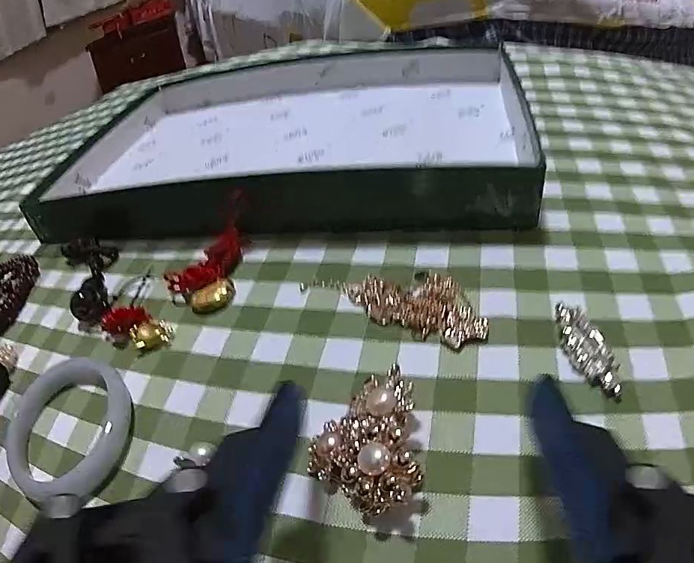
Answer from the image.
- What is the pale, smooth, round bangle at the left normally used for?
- Wearing on the wrist
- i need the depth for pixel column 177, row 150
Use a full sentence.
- The estimated depth of pixel column 177, row 150 from the camera is 34.4 cm.
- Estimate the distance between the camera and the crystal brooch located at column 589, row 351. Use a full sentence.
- The z-distance from the camera to the crystal brooch located at column 589, row 351 is 14.7 cm.
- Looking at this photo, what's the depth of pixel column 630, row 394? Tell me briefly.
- The depth of pixel column 630, row 394 is 13.2 cm.
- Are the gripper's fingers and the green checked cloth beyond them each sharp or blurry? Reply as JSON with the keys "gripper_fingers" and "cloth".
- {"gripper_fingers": "blurry", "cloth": "sharp"}
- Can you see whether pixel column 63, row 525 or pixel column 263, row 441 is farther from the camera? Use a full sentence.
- Between pixel column 63, row 525 and pixel column 263, row 441, the one lying at greater depth is pixel column 263, row 441.
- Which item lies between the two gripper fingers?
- The gold-coloured piece with pearl-like beads
